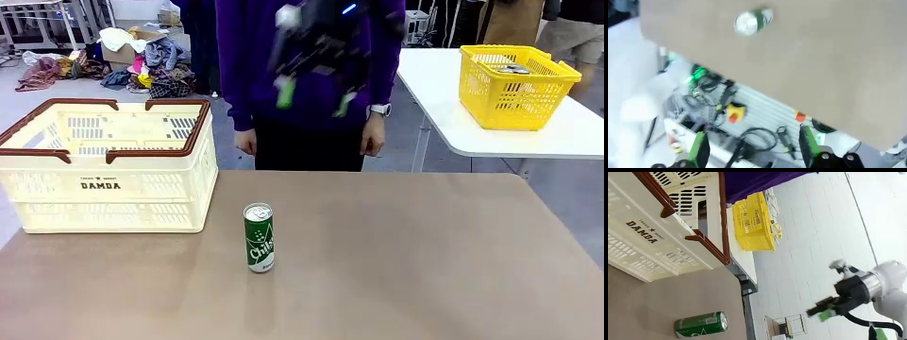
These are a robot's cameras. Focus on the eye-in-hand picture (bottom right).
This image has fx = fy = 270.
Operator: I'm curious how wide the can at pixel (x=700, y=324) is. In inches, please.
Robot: 2 inches
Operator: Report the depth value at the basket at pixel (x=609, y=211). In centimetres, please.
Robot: The camera is 31 centimetres from the basket at pixel (x=609, y=211).
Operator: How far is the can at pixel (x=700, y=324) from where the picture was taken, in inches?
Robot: 25 inches.
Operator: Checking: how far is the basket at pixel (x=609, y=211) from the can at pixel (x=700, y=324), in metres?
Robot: Just about 0.39 metres.
